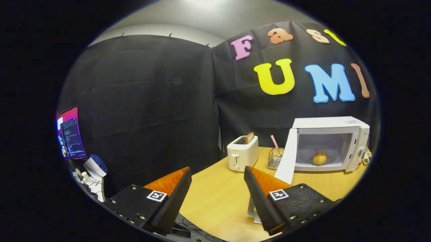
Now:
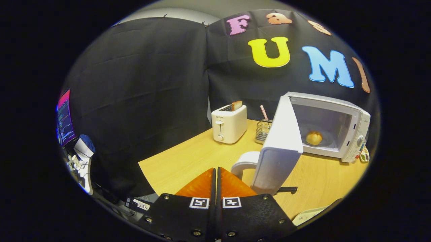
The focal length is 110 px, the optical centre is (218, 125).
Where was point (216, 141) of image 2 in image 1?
[232, 170]
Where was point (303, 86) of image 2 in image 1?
[309, 110]
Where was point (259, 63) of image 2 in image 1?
[266, 91]
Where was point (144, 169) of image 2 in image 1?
hidden
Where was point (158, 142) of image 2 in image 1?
[172, 169]
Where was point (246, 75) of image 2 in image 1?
[254, 104]
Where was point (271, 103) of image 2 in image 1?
[279, 130]
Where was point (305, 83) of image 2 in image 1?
[310, 106]
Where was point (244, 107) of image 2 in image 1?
[256, 137]
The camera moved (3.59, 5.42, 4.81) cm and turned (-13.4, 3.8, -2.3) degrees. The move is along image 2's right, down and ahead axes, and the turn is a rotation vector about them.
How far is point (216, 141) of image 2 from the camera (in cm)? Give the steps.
Match in image 1: (232, 170)
Lens distortion: too large to triangulate
Depth ≈ 53.0 cm
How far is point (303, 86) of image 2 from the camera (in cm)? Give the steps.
Match in image 1: (309, 110)
Lens distortion: too large to triangulate
Depth ≈ 48.3 cm
